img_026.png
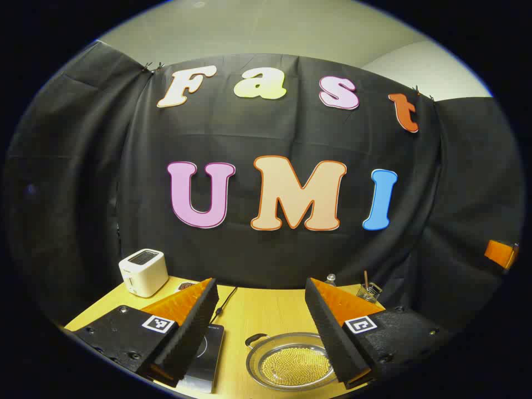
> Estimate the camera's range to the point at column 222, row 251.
64.0 centimeters
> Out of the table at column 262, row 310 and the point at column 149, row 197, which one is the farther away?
the point at column 149, row 197
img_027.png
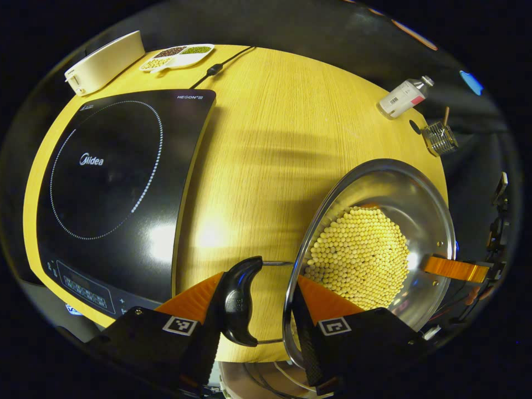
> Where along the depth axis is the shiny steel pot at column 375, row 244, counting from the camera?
17.6 centimeters
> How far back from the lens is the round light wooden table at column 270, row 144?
22.0 centimeters
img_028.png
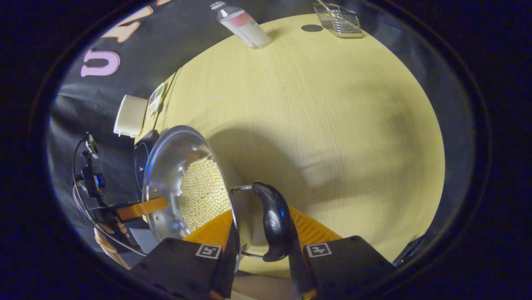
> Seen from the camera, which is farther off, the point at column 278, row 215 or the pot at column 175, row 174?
the pot at column 175, row 174
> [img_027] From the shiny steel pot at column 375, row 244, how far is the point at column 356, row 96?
34.4 centimeters
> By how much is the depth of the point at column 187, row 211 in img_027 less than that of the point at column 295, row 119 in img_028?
3.5 centimeters
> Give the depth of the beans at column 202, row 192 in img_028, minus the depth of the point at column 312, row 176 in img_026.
-37.7 centimeters
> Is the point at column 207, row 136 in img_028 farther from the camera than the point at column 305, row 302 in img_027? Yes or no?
yes
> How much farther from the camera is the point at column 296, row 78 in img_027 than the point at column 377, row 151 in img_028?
10.5 centimeters
